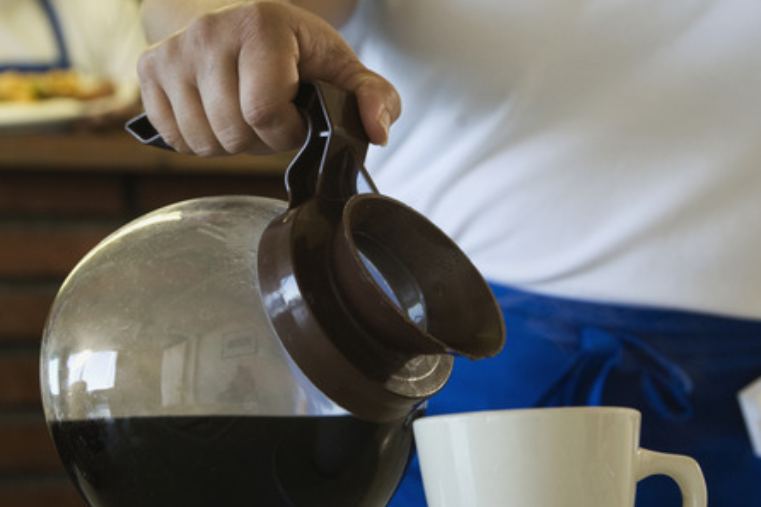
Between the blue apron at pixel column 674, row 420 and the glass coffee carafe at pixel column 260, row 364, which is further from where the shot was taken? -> blue apron
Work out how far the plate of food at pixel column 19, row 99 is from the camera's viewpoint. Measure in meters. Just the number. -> 2.138
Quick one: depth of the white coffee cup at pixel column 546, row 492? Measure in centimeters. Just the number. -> 76.6
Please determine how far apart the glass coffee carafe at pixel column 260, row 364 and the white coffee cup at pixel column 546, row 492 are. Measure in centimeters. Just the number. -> 11.6
